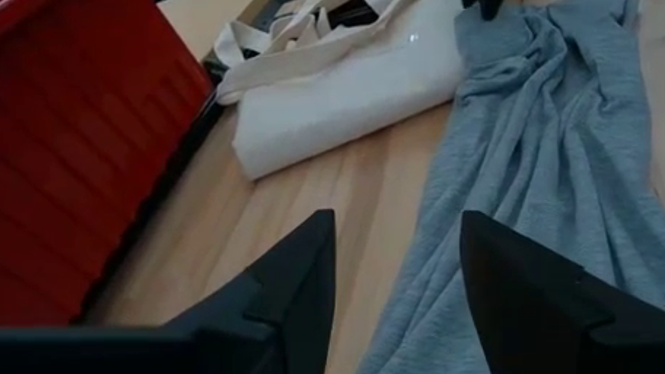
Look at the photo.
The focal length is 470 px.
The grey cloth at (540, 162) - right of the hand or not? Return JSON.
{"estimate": true}
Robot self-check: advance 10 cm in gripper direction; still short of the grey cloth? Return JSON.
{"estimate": true}
